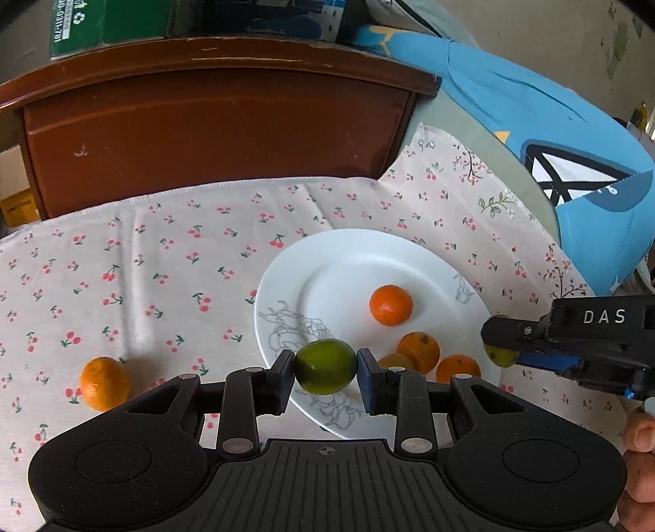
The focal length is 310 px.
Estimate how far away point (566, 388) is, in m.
0.225
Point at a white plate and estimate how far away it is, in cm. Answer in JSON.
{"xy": [317, 287], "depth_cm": 24.5}
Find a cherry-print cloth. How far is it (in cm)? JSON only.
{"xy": [151, 283], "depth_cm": 21.3}
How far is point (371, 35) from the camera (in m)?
0.379
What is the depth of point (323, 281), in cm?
25.1
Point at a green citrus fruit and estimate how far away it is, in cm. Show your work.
Location: (326, 364)
Opposite edges: (317, 340), (334, 392)
Apparent span = sqrt((334 - 317)**2 + (392 - 340)**2) = 55 px
True span ~ 2.6 cm
Depth = focal length * true span / apparent span = 310 * 2.6 / 55 = 14.7 cm
